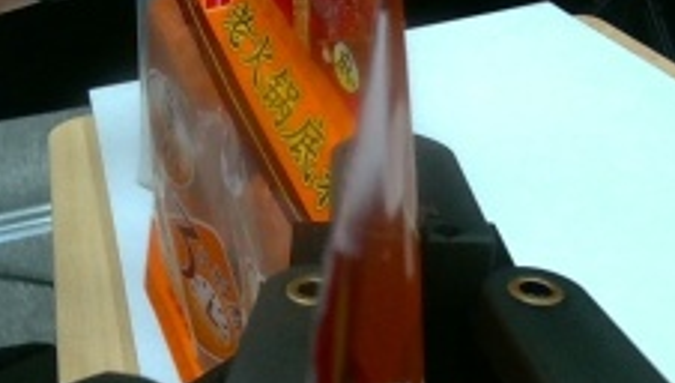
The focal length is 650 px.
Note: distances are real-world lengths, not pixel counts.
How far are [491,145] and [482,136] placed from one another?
1.3 cm

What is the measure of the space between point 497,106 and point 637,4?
1.212 meters

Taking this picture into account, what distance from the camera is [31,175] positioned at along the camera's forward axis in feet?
4.975

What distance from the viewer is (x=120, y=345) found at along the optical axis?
1.239 feet

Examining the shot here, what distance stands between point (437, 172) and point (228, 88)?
0.076 m

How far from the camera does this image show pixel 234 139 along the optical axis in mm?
161

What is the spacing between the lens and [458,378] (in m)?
0.082

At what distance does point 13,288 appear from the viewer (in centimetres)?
125.1

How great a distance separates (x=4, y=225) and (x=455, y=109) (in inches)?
46.09

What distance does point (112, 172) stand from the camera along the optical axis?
19.53 inches

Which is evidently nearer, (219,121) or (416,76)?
(219,121)

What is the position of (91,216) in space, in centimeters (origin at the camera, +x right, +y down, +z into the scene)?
(-17.8, 1.8, 46.7)

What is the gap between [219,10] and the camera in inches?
6.07

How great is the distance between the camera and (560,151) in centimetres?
50.6

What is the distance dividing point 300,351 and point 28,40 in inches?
57.01

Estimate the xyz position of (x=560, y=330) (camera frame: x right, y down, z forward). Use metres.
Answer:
(0.022, 0.014, 0.067)

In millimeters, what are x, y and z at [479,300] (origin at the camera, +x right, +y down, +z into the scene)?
(16, 12, 75)

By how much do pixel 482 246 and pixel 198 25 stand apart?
11.0 cm

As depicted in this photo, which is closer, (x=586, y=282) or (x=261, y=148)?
(x=261, y=148)

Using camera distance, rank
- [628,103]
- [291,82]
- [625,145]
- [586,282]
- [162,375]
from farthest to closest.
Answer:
[628,103]
[625,145]
[586,282]
[162,375]
[291,82]

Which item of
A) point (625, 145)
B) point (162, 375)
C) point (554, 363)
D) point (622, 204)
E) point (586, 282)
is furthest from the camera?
point (625, 145)

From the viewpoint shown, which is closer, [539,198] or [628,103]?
[539,198]

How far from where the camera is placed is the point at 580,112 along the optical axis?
1.793ft
